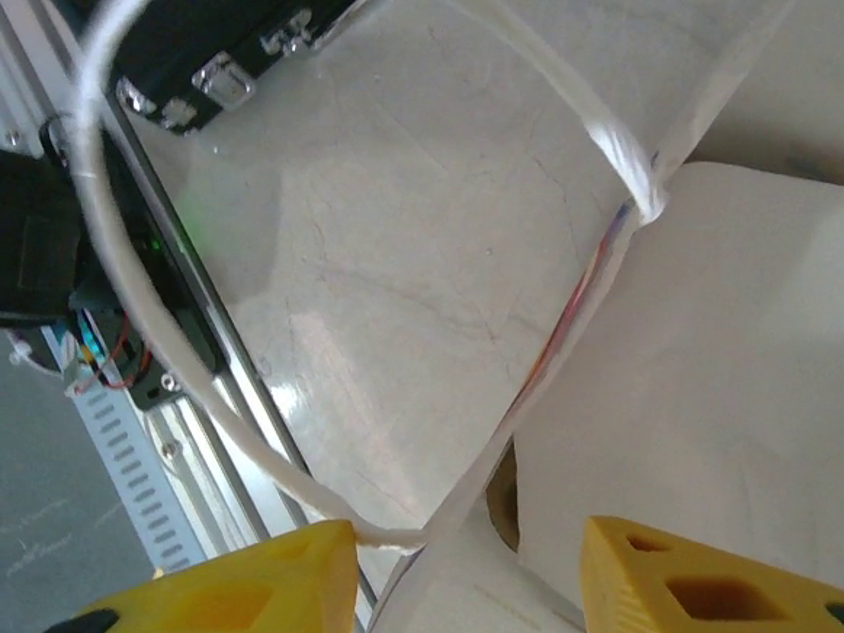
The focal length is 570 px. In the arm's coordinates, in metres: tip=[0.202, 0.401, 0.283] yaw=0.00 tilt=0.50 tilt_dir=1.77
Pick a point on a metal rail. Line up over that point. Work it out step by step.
Metal rail: pixel (192, 458)
Spot straight below the gripper: (511, 405)
Error right in the picture ≈ -0.220 m
Error up in the picture ≈ -0.037 m
Picture right, in the arm's axes = (cos(yaw), sin(yaw)) = (cos(0.00), sin(0.00)) = (1.000, 0.000)
Picture up, in the arm's axes = (-sin(yaw), cos(yaw)) = (0.000, 1.000)
Move = error right · picture right + error up · picture up = -0.220 · (1.000, 0.000) + (-0.037) · (0.000, 1.000) = (-0.220, -0.037) m
New position = tip + move = (0.202, 0.401) + (-0.220, -0.037) = (-0.018, 0.364) m
Length of the move = √((-0.220)² + (-0.037)²) = 0.223 m
Already lined up (within 0.02 m)? 0.223 ≥ 0.02, so no
